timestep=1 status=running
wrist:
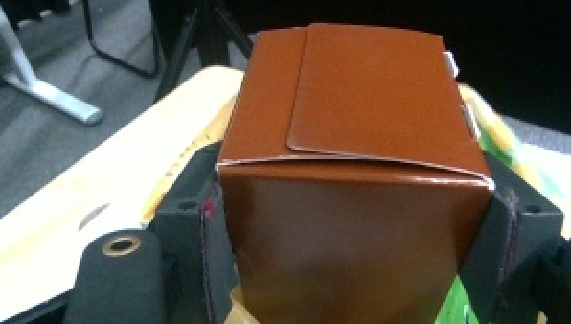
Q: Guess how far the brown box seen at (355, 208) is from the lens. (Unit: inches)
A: 3.2 inches
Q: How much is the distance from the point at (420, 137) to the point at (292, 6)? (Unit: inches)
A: 52.0 inches
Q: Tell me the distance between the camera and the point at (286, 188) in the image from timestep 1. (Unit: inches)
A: 3.2 inches
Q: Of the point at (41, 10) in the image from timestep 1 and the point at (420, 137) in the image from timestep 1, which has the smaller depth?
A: The point at (420, 137) in the image from timestep 1
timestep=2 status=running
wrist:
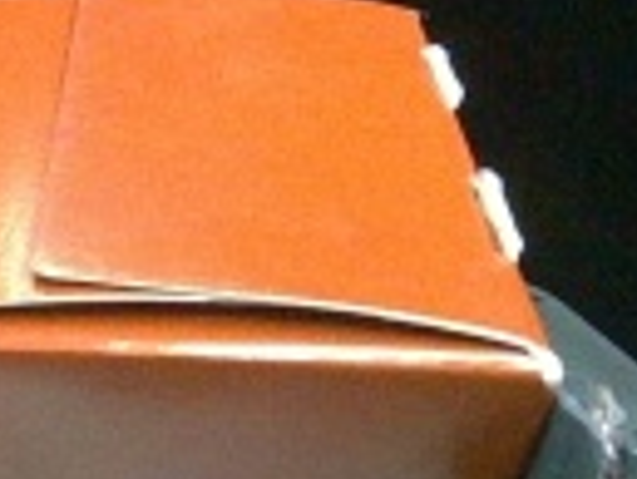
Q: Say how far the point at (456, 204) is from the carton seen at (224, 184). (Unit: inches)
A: 0.8 inches
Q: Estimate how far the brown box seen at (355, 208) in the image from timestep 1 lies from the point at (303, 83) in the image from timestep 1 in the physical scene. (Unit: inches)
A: 1.4 inches
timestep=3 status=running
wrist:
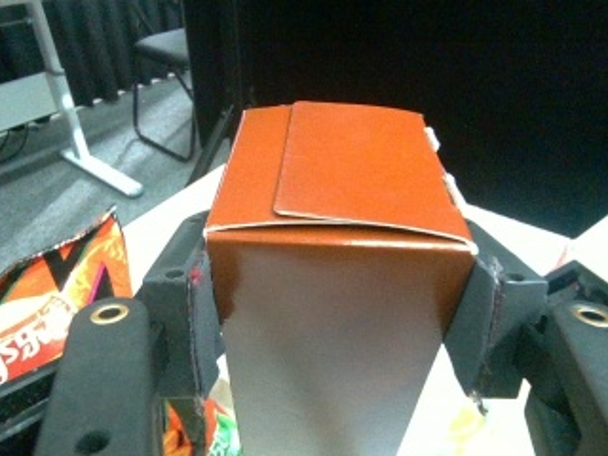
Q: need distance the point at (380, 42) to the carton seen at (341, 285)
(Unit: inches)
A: 51.0 inches
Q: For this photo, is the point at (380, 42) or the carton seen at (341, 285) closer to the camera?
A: The carton seen at (341, 285)
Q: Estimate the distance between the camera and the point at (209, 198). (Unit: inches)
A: 22.2 inches
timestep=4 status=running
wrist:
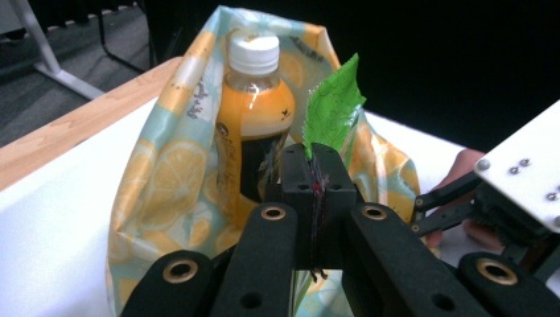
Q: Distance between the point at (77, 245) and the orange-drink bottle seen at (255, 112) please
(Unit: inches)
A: 7.7 inches
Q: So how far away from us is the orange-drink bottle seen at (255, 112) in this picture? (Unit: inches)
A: 7.1 inches
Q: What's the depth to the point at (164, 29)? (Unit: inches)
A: 50.8 inches
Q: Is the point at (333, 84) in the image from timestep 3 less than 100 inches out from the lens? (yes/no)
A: Yes
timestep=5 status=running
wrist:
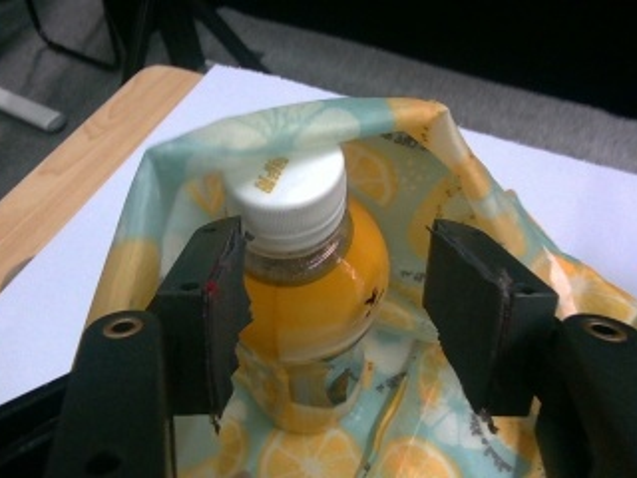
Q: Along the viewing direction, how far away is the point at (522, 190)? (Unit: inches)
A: 12.1 inches
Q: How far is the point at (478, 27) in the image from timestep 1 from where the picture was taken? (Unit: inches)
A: 42.1 inches
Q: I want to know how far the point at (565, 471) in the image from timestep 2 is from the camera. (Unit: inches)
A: 3.4 inches
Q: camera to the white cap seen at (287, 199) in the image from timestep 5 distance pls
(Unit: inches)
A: 3.8 inches
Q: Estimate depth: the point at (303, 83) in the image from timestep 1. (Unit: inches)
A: 3.9 inches
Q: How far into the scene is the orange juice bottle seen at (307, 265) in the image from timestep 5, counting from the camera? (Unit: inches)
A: 4.0 inches
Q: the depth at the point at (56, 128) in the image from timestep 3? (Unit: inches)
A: 76.7 inches
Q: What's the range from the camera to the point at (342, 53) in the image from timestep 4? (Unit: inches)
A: 46.8 inches
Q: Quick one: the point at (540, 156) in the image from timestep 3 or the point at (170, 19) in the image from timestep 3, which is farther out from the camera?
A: The point at (170, 19) in the image from timestep 3
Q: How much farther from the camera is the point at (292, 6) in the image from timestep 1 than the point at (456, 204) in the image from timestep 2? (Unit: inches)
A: 47.8 inches
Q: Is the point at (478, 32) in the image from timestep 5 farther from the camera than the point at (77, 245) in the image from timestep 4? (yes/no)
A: Yes
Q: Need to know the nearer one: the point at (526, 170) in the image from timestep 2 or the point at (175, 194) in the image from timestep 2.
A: The point at (175, 194) in the image from timestep 2
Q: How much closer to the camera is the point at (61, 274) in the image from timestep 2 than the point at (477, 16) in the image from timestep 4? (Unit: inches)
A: 31.7 inches
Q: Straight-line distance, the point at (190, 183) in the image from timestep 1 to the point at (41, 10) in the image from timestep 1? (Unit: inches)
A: 91.5 inches
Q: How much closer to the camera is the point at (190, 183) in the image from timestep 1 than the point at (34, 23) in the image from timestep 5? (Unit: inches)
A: 54.7 inches
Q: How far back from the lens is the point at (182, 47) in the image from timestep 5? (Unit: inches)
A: 50.3 inches
